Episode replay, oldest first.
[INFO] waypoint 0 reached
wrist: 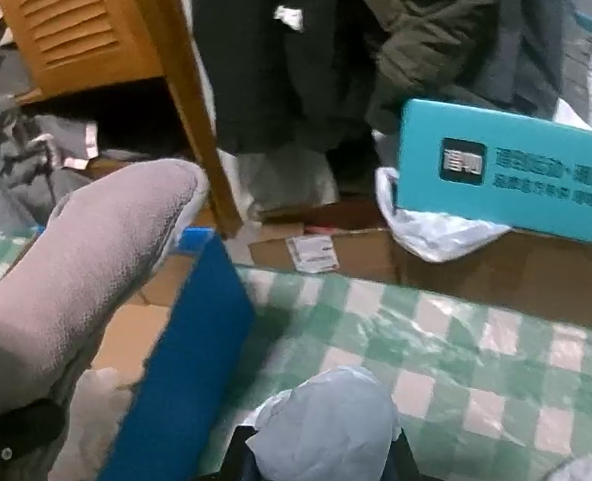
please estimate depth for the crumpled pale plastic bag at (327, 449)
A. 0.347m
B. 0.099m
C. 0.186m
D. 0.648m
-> B. 0.099m
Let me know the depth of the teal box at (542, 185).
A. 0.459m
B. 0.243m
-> A. 0.459m
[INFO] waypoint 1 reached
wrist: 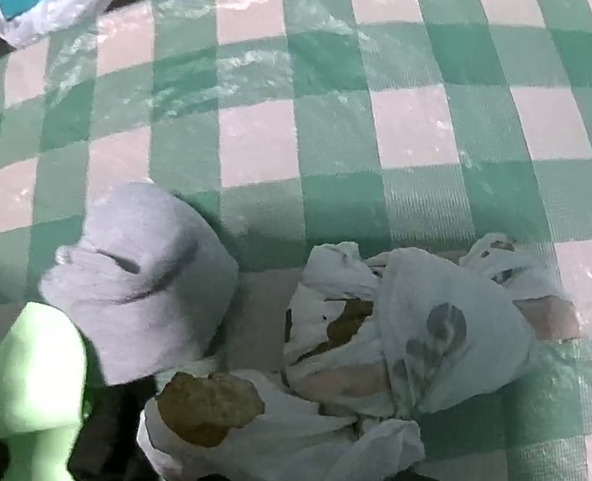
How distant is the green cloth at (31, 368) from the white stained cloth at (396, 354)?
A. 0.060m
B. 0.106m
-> B. 0.106m
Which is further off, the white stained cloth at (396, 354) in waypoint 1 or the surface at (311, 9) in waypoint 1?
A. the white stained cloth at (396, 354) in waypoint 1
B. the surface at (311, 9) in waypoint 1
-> B. the surface at (311, 9) in waypoint 1
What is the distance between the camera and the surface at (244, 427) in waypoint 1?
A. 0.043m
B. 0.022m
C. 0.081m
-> C. 0.081m
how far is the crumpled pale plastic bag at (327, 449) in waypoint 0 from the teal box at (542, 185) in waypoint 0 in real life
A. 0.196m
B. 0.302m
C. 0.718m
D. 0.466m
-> D. 0.466m
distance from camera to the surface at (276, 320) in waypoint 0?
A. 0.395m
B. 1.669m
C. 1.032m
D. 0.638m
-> A. 0.395m
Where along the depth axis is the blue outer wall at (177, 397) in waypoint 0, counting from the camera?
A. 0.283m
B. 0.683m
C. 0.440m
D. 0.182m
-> A. 0.283m
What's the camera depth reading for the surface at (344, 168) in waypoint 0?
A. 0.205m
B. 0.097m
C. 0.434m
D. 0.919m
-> D. 0.919m
